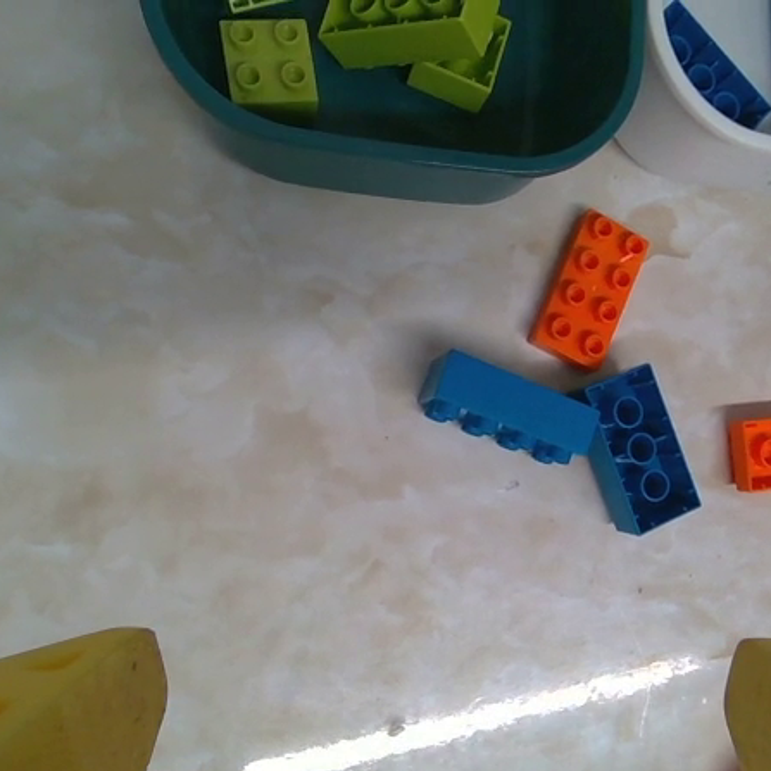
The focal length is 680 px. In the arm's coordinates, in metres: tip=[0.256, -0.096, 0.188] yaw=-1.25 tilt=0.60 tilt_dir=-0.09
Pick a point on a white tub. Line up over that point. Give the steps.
White tub: pixel (730, 154)
Going straight down, the gripper lands at: (323, 547)
Gap right in the picture ≈ 0.147 m
Gap up in the picture ≈ 0.153 m
Picture right, in the arm's axes = (cos(yaw), sin(yaw)) = (cos(-1.25), sin(-1.25)) = (0.315, -0.949)
Picture up, in the arm's axes = (-sin(yaw), cos(yaw)) = (0.949, 0.315)
Move = gap right × picture right + gap up × picture up = 0.147 × (0.315, -0.949) + 0.153 × (0.949, 0.315) = (0.192, -0.091) m
New position = tip + move = (0.256, -0.096) + (0.192, -0.091) = (0.448, -0.187) m
Distance to move = √(0.192² + (-0.091)²) = 0.212 m
Lined up to begin with (within 0.02 m)? 0.212 ≥ 0.02, so no
